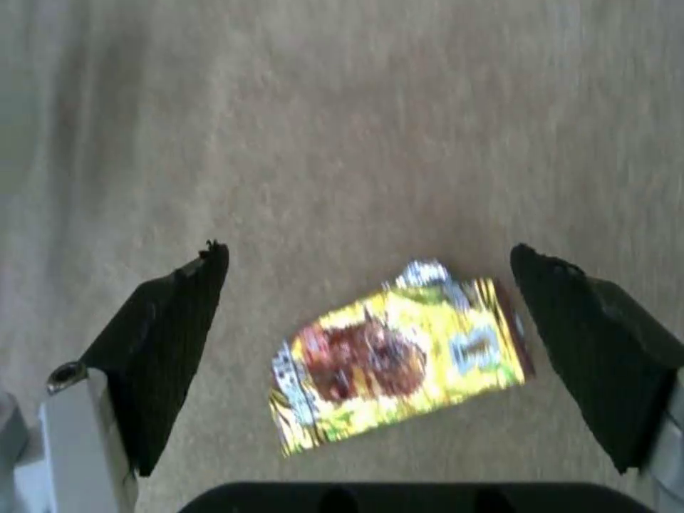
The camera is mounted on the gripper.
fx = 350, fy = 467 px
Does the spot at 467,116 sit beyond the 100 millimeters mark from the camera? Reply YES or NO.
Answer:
YES
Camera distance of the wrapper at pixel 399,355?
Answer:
256 millimeters
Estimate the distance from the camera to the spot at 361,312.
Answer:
271 millimeters
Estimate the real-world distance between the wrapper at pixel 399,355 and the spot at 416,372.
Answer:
15 millimeters
